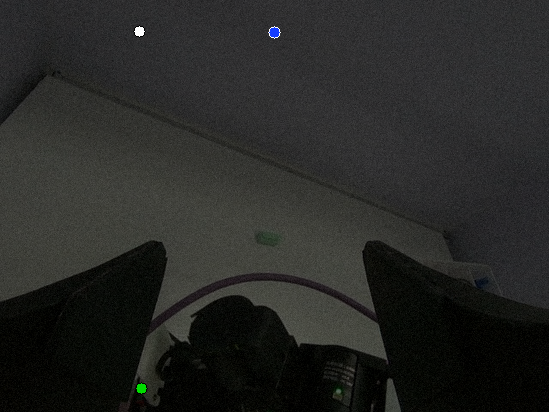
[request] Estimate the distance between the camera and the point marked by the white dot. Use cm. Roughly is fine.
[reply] 63 centimeters
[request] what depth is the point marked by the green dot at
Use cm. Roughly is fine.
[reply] 28 centimeters
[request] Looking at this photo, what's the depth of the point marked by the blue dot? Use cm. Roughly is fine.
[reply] 63 centimeters
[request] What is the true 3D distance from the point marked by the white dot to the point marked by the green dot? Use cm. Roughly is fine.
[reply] 62 centimeters
